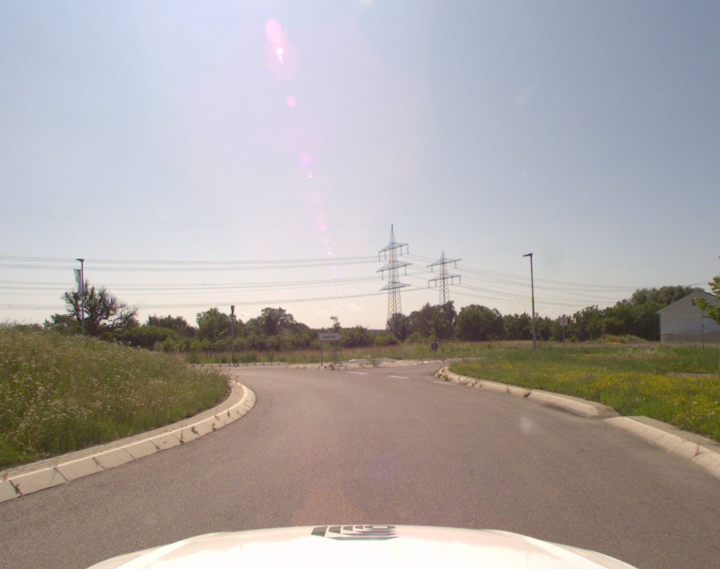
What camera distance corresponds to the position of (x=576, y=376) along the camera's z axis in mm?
11773

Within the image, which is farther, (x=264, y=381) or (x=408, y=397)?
(x=264, y=381)

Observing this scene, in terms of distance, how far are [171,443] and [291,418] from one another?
8.86 feet

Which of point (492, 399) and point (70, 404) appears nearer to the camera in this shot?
point (70, 404)

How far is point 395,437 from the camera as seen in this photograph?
24.3ft

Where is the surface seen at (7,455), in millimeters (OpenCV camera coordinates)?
(-3920, 1872, 5470)

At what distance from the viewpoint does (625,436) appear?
7.32 m

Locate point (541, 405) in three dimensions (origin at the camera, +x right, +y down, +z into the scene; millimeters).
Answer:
(3685, 2449, 10375)

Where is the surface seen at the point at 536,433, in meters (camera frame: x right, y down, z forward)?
(2.66, 2.23, 7.65)

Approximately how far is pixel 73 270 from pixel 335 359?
680 inches

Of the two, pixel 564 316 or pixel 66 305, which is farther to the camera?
pixel 66 305

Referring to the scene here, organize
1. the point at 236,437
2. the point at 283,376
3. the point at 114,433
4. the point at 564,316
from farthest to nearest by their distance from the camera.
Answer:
the point at 564,316
the point at 283,376
the point at 236,437
the point at 114,433

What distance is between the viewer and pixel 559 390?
12.3 m

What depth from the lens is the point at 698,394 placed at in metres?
8.99

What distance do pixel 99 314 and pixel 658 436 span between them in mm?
64291

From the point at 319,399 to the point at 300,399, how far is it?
58 centimetres

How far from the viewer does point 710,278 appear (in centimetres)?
1574

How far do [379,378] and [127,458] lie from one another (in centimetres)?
1284

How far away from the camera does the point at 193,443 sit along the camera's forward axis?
23.5 ft

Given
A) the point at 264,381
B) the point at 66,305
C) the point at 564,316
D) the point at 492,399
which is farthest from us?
the point at 66,305

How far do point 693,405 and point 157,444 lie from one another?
7.84m

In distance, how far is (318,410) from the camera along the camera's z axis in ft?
33.8

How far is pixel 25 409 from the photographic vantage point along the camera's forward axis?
680 centimetres
